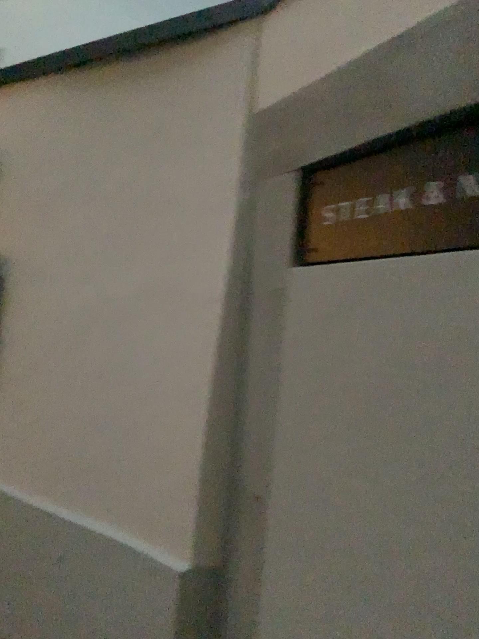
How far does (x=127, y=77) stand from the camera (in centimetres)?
220

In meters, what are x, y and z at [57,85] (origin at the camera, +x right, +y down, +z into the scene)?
(-0.82, -1.03, 2.42)

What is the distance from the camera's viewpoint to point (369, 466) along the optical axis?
122 centimetres

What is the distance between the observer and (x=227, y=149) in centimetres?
184

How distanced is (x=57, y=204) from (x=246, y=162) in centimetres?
99

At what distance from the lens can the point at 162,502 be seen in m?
1.79

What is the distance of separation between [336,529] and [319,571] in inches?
5.3

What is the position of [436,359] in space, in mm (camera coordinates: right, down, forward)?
(402, 95, 1084)

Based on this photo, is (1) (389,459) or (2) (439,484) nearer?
(2) (439,484)

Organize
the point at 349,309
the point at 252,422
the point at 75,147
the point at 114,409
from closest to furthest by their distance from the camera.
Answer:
the point at 349,309 < the point at 252,422 < the point at 114,409 < the point at 75,147

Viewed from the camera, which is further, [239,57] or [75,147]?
[75,147]

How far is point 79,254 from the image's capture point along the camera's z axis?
2223 mm

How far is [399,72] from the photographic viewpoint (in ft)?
4.12

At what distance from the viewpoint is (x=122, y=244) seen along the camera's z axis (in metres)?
2.10

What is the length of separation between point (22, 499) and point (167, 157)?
1504mm

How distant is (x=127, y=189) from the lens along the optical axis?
6.98ft

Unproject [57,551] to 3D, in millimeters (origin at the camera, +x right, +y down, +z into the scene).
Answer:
(-688, 908, 2029)

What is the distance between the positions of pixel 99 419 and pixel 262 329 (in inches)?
30.8

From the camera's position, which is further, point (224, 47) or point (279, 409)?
point (224, 47)

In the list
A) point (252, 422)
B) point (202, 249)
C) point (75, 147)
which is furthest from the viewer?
point (75, 147)

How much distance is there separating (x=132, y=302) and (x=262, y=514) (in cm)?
91

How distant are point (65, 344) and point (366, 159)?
4.64 ft

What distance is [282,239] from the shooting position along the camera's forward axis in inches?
64.2
